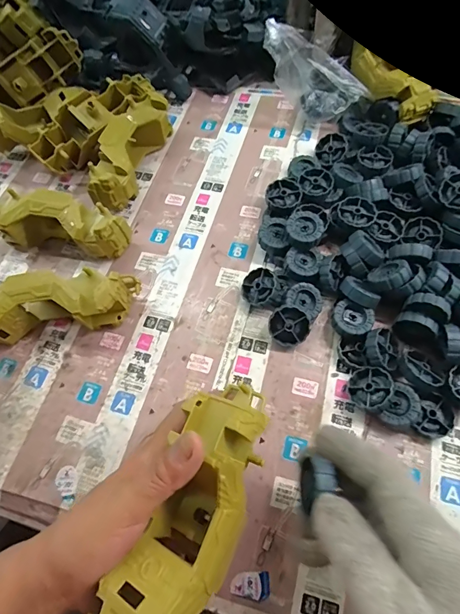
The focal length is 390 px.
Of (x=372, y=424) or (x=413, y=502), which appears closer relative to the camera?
(x=413, y=502)

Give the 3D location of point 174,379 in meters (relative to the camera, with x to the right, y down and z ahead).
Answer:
(-0.053, 0.069, 0.370)

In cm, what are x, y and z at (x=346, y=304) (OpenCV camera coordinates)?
(11.2, -0.2, 37.0)

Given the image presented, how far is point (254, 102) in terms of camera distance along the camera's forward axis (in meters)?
0.540

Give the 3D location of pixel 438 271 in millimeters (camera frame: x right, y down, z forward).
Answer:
(192, -32, 354)

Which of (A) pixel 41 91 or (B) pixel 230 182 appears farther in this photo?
(A) pixel 41 91

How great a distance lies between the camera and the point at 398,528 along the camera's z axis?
8.43 inches

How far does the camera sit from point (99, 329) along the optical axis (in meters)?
0.397

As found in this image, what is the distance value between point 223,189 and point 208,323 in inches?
7.14

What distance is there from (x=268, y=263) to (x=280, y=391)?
0.140 metres

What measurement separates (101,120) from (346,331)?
0.400 meters

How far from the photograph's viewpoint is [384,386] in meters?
0.338

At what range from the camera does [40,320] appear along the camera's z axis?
0.406 metres

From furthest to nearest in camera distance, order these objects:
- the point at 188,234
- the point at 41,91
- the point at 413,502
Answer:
the point at 41,91 → the point at 188,234 → the point at 413,502

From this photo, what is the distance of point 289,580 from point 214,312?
23.6 centimetres

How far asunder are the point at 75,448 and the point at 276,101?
0.496 meters

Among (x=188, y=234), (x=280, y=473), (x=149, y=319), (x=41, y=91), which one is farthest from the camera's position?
(x=41, y=91)

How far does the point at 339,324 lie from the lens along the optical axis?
36.2 centimetres

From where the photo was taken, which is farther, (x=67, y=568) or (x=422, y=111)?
(x=422, y=111)

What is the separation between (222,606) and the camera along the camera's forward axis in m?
0.291

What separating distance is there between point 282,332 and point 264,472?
4.96 inches

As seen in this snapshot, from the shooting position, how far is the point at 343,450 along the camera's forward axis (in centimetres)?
25.4

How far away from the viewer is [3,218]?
0.416 m
